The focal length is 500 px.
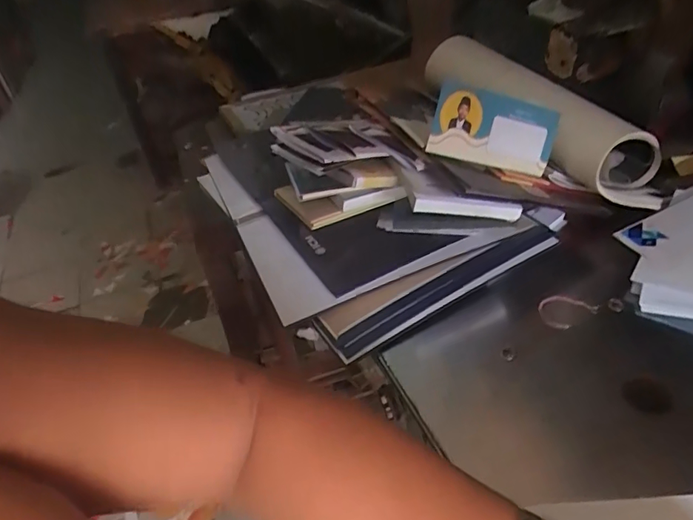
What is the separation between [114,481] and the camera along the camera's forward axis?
21.2cm

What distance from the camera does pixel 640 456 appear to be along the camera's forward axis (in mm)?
397

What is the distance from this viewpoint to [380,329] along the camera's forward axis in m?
0.51

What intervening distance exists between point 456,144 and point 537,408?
257mm

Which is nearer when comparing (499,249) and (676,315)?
(676,315)

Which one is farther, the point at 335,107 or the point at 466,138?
the point at 335,107

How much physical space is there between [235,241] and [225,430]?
24.52 inches

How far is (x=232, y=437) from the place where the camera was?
0.890ft

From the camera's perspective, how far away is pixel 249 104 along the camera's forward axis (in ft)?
3.46

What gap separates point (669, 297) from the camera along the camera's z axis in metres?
0.48

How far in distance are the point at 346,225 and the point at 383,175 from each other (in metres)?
0.08

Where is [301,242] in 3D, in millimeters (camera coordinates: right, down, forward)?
(-53, -21, 594)

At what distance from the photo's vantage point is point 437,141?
0.48 meters

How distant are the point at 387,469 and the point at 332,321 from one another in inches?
10.11

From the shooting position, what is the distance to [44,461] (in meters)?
0.18

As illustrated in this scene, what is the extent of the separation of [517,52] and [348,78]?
330 millimetres

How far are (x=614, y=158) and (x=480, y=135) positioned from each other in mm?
191

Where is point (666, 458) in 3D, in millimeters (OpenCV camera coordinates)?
(251, 155, 390)

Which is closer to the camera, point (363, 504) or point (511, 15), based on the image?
point (363, 504)

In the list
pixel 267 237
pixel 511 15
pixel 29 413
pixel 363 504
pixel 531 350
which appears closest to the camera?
pixel 29 413

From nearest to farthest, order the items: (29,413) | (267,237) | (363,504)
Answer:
1. (29,413)
2. (363,504)
3. (267,237)

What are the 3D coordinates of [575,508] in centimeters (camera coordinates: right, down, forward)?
(15.4, 16.7, 33.4)

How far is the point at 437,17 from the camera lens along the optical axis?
0.97 metres
